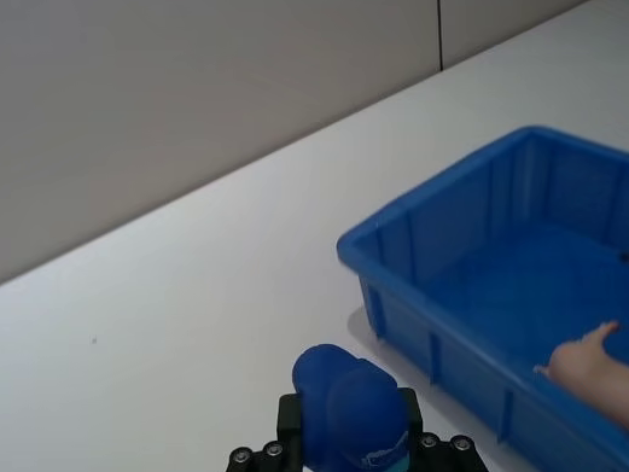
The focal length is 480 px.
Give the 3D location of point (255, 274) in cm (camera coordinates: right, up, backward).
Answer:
(-4.6, -3.0, -37.0)

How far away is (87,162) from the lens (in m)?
0.43

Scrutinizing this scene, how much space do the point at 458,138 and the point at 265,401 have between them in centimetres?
32.8

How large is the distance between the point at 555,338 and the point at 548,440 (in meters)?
0.09

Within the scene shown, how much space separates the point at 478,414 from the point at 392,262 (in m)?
0.10

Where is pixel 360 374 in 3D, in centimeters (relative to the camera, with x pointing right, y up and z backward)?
(1.5, -4.5, -15.1)

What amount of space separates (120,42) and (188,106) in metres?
0.08

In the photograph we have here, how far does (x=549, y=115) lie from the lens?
478 millimetres

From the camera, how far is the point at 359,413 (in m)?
0.14

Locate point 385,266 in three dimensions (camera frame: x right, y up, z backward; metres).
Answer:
(0.043, -0.018, -0.286)

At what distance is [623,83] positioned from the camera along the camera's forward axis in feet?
1.64

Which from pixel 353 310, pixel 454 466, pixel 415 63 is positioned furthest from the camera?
pixel 415 63

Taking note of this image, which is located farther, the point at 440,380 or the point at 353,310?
the point at 353,310

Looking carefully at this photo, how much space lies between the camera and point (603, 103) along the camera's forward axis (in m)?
0.48

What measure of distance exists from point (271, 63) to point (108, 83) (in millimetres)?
160

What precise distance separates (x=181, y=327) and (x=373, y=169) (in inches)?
9.20

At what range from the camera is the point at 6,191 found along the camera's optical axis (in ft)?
1.33

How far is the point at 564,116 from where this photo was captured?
1.544 feet

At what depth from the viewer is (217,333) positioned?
32.7 centimetres

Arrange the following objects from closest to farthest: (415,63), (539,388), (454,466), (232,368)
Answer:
(454,466) < (539,388) < (232,368) < (415,63)

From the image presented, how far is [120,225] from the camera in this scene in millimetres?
474

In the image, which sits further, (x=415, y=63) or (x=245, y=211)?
(x=415, y=63)

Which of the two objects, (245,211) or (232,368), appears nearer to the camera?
(232,368)
